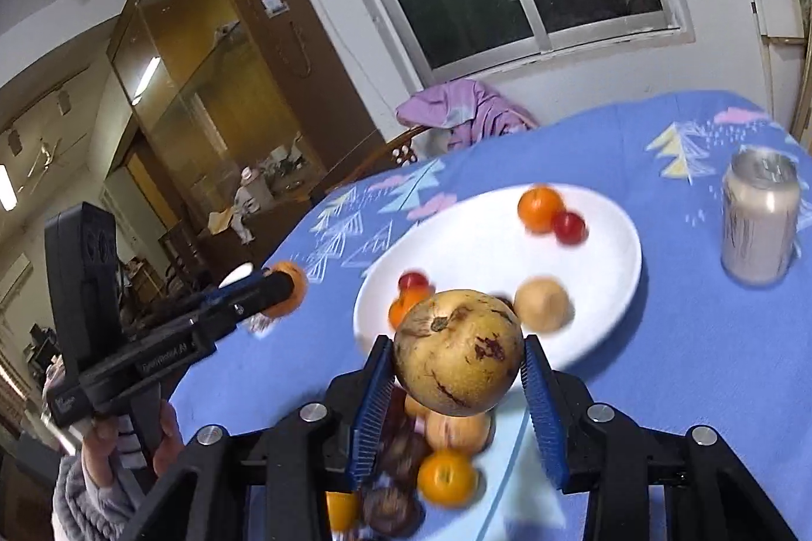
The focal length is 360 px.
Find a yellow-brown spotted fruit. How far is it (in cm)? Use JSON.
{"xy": [458, 351], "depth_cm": 10.1}
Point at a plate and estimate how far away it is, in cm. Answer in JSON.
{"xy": [598, 264], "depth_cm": 29.6}
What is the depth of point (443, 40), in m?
1.375
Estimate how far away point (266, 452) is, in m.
0.064
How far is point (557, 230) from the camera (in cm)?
33.0
